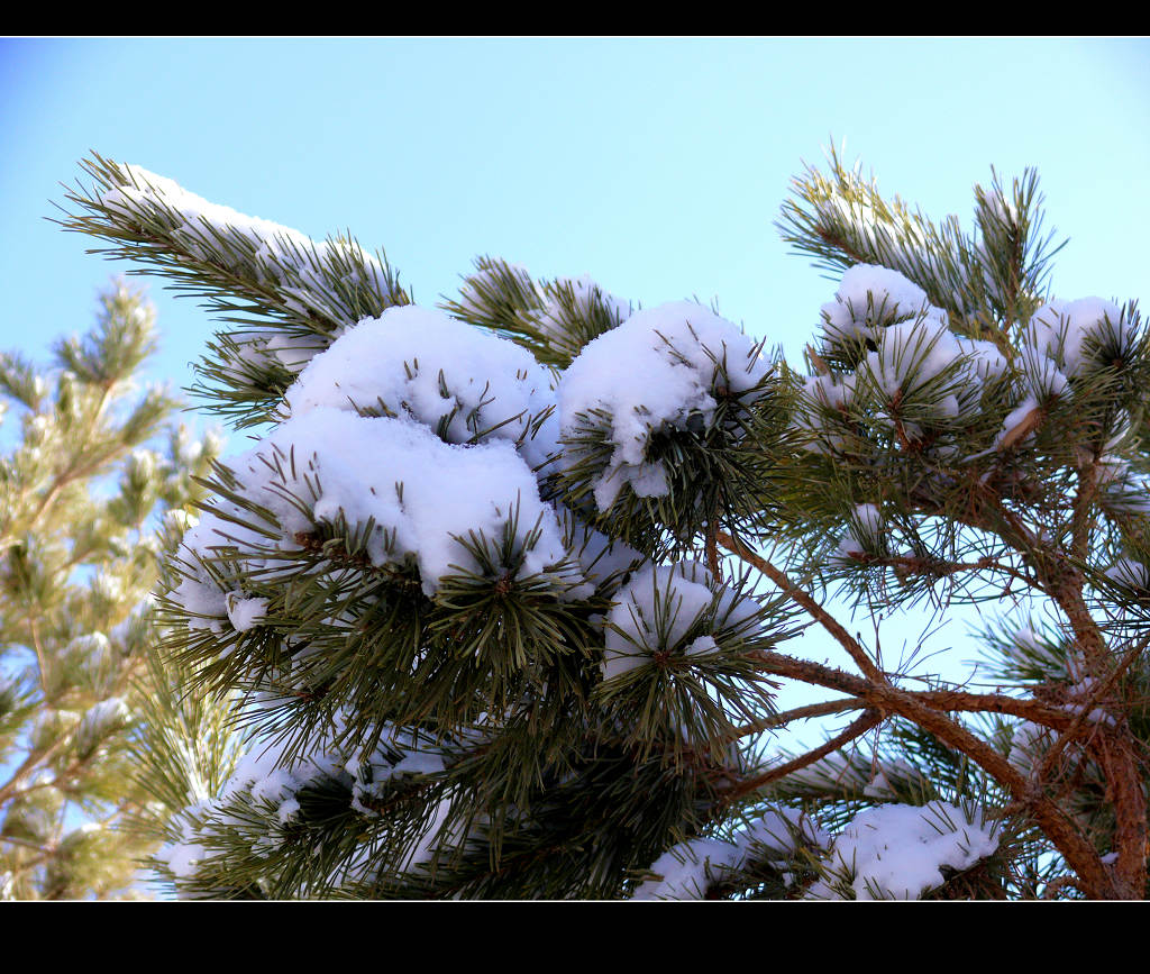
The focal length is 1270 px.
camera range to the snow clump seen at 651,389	0.875 m.
